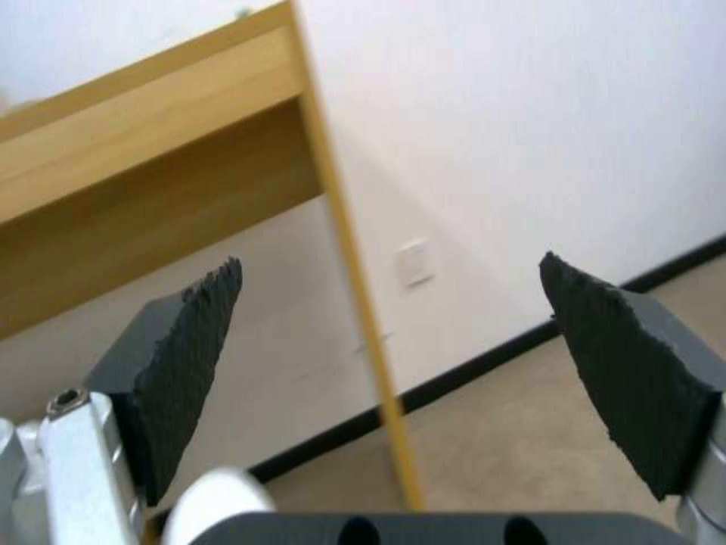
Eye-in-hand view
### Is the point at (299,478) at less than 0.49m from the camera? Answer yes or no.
no

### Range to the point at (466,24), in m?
About 1.059m.

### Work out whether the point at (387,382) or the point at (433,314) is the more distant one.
Farther: the point at (433,314)

